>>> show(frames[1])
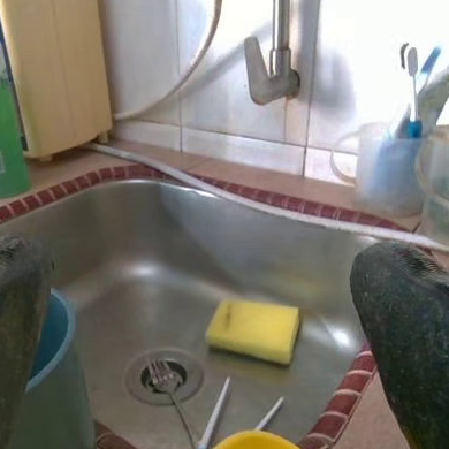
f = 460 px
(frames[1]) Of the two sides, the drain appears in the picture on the left.
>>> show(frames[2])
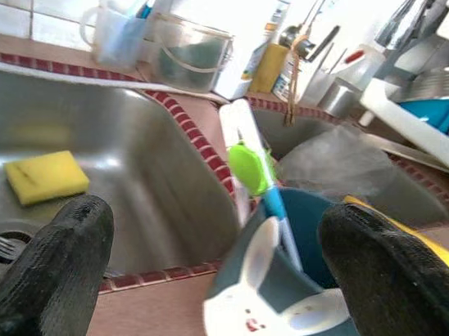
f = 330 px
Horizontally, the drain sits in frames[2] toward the left.
